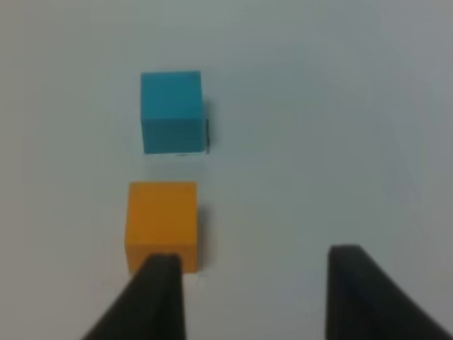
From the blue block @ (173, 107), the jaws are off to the right as seen in the photo.
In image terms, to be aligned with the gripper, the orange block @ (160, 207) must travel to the right.
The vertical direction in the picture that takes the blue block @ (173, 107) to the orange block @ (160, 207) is down.
